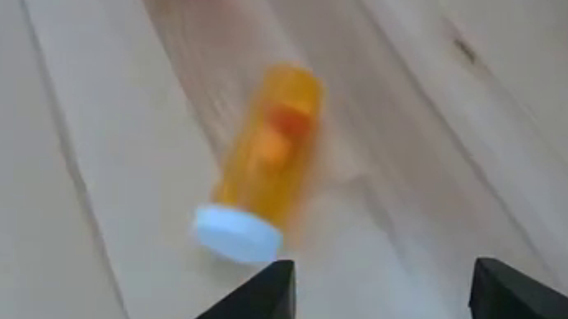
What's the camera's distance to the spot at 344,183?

6.9 in.

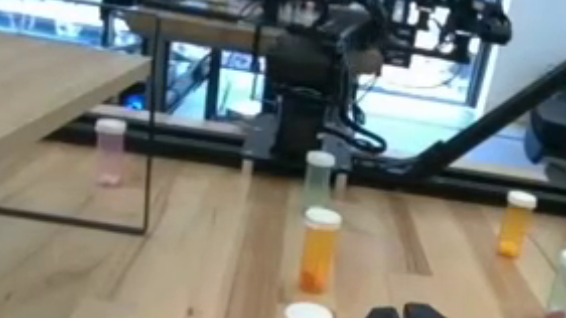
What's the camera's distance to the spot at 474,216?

28.3 in.

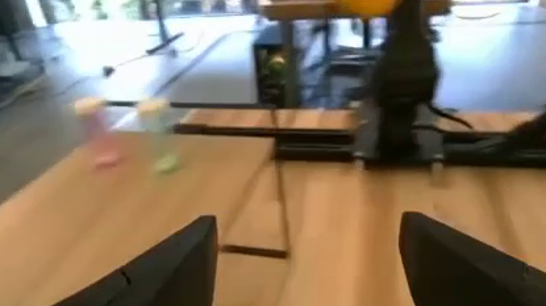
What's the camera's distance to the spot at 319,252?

18.9 in.

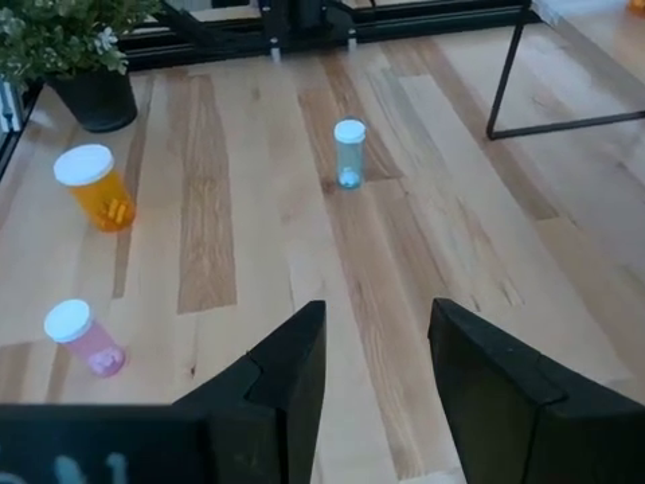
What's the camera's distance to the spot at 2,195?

17.3 in.

